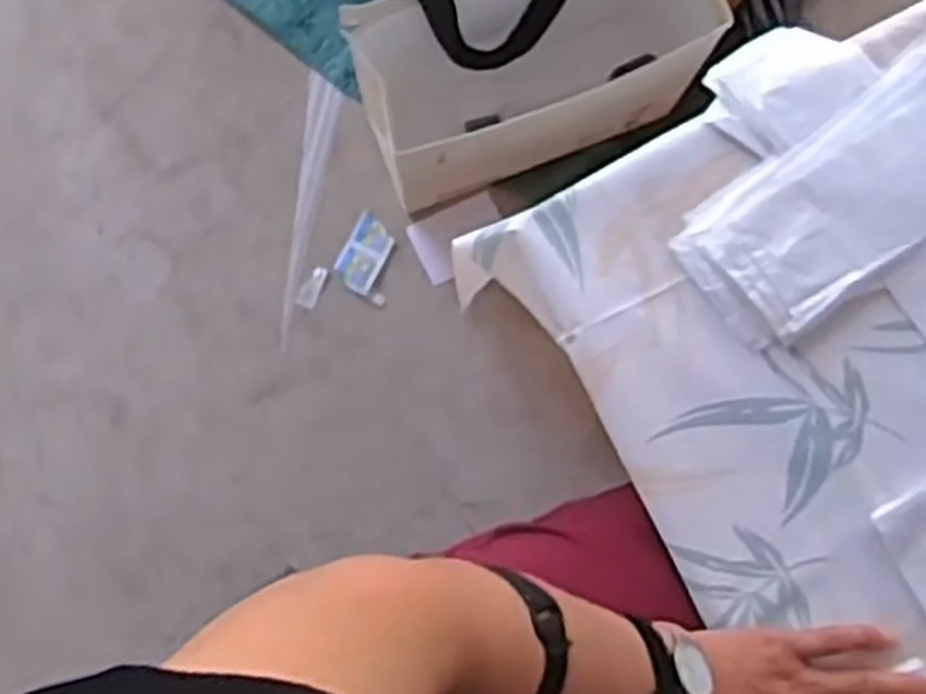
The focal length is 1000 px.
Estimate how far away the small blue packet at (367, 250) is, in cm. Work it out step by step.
Edge pixels: (382, 224), (348, 292)
Actual span ≈ 9.1 cm
Span in the image = √((382 - 348)² + (292 - 224)²) = 76 px
Depth = focal length × actual span / span in the image = 1000 × 9.1 / 76 = 119.7 cm
